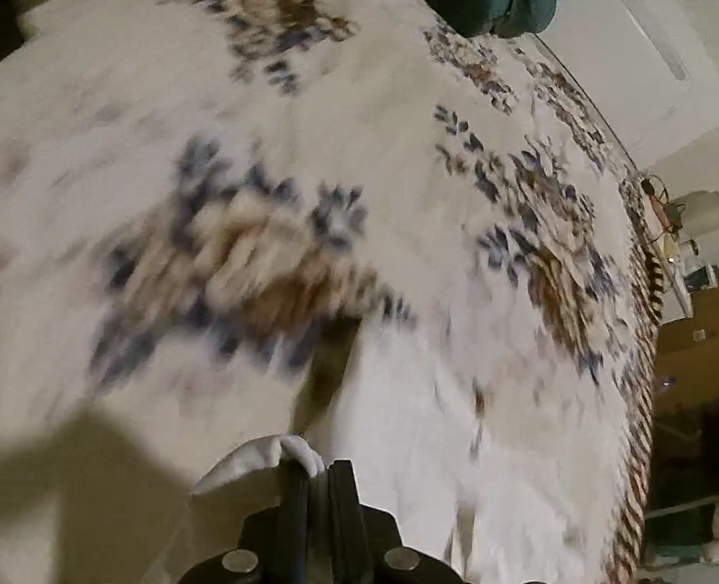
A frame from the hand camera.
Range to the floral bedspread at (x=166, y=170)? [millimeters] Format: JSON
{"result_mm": 263}
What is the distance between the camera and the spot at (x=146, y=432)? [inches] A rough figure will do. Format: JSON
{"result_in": 8}
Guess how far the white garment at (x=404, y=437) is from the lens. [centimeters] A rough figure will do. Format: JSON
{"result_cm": 29}
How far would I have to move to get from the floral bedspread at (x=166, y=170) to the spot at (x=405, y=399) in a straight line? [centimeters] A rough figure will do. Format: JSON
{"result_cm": 22}
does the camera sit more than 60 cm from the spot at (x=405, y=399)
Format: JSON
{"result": false}
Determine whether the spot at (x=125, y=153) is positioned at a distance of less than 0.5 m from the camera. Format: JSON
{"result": true}
